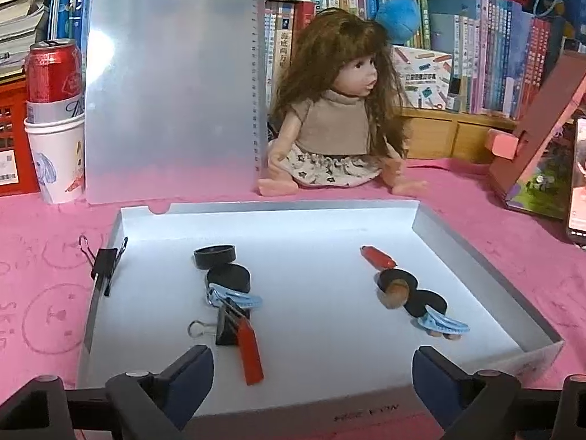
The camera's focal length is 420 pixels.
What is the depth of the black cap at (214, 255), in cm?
34.8
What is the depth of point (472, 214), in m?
0.52
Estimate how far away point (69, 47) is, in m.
0.34
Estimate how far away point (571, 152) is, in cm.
48.0
